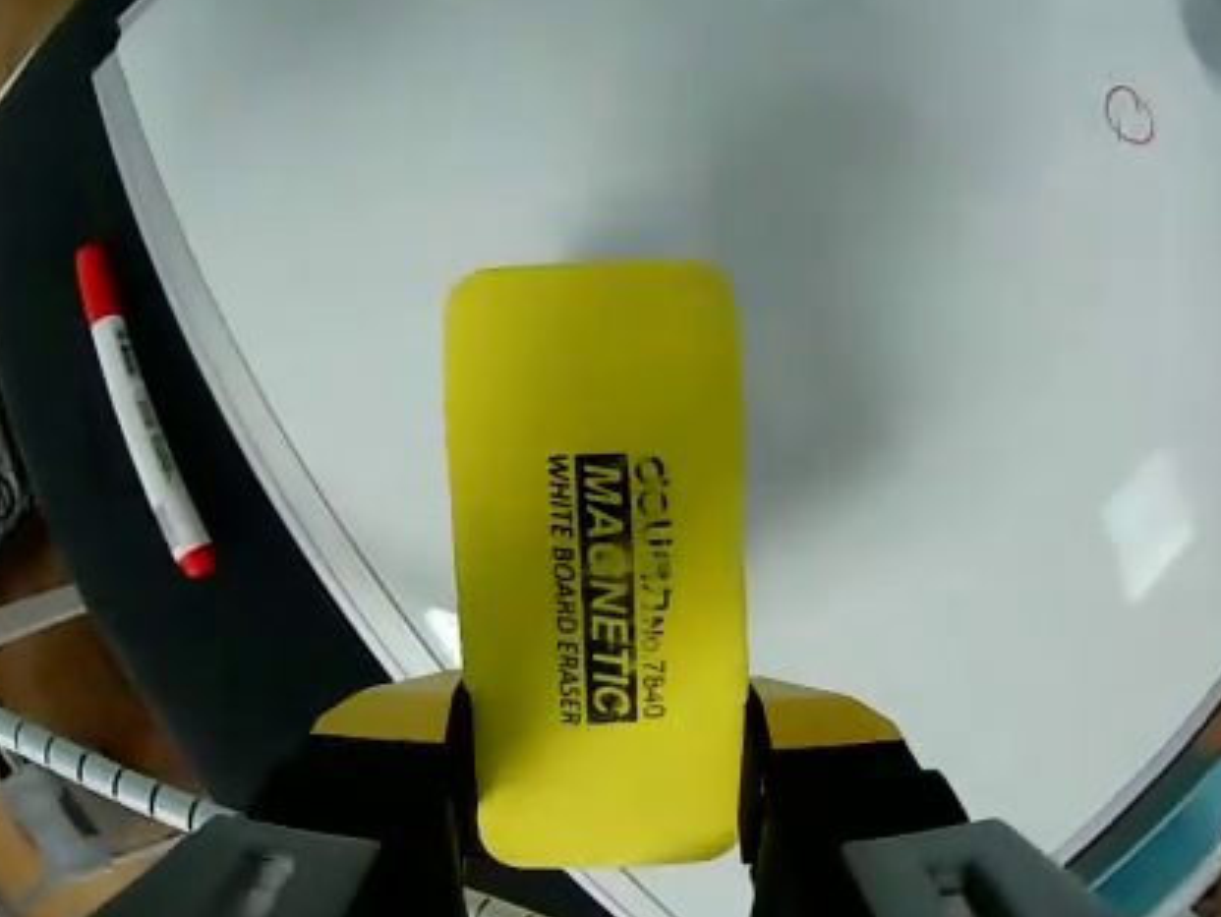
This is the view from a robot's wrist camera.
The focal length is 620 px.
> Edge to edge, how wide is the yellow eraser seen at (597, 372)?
42 millimetres
